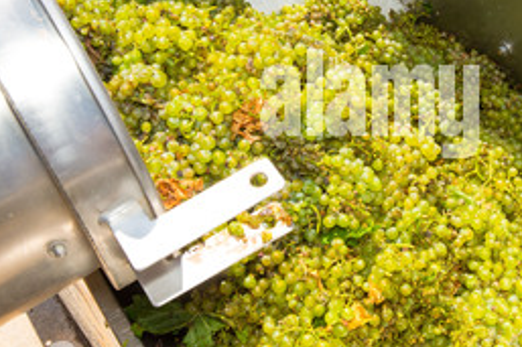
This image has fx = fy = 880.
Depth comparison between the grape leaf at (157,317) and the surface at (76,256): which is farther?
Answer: The grape leaf at (157,317)
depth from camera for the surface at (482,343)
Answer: 32.3 inches
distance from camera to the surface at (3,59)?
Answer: 23.7 inches
